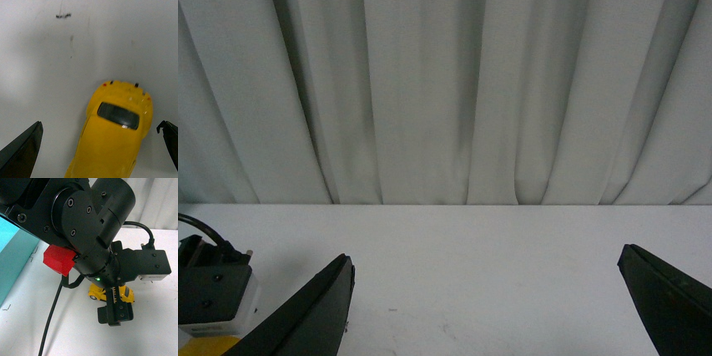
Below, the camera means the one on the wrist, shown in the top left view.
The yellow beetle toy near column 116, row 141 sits 0.021 meters from the gripper's fingertips.
